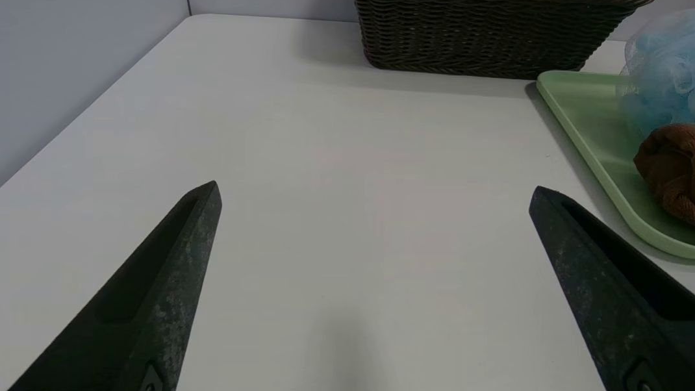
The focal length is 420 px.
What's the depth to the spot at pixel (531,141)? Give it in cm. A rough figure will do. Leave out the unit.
36
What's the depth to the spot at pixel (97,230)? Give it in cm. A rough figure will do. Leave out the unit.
25
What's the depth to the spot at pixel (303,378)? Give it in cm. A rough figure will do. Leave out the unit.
18
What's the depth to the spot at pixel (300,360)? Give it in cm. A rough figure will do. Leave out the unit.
19
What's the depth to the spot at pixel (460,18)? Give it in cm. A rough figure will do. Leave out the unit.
40
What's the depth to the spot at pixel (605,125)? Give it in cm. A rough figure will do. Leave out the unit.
38
